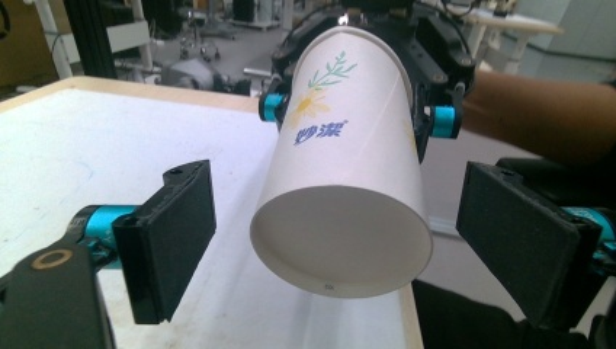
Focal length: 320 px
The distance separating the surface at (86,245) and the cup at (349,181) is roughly 59 millimeters.
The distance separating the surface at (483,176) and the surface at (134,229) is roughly 92 millimeters.
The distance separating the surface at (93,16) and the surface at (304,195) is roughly 1388 millimeters.
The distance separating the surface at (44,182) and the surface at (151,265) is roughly 325 millimeters.
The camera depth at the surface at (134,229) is 65 millimeters.
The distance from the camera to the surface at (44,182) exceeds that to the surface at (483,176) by 212 millimeters.
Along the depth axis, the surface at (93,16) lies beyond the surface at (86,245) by 1031 millimeters.
